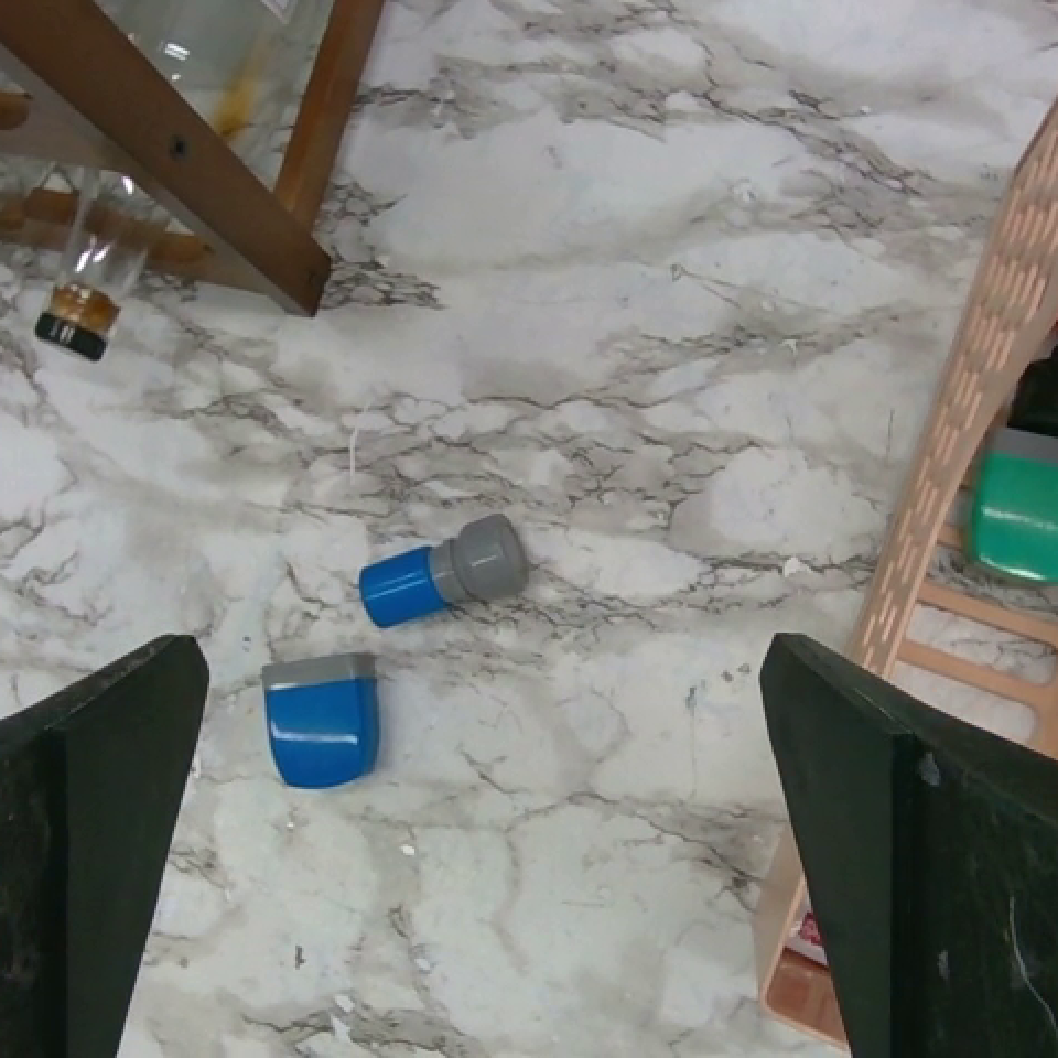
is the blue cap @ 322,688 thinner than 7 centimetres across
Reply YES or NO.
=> YES
